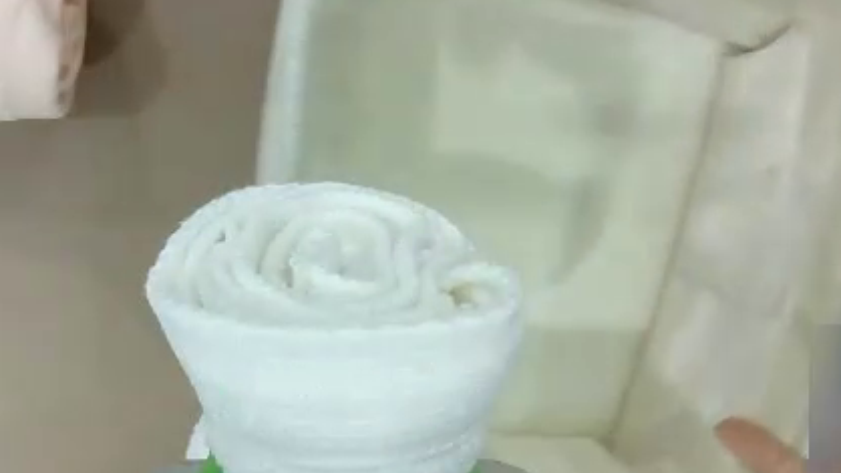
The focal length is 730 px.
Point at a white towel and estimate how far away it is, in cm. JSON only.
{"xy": [341, 333], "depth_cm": 9.6}
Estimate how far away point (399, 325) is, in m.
0.10
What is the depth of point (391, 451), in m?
0.10
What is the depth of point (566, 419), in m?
0.38
